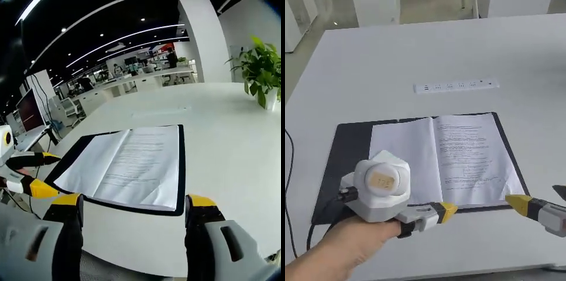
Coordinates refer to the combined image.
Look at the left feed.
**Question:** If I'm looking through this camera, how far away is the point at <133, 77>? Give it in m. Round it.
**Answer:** I'd say 2.84 m.

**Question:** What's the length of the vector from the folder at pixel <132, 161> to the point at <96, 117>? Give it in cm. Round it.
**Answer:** Looks like 60 cm.

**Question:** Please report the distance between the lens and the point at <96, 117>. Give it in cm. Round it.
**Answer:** Estimated at 80 cm.

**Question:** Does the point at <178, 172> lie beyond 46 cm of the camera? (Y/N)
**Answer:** N.

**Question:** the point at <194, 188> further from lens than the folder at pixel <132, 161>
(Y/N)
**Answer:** N.

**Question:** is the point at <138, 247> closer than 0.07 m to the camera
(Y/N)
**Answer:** N.

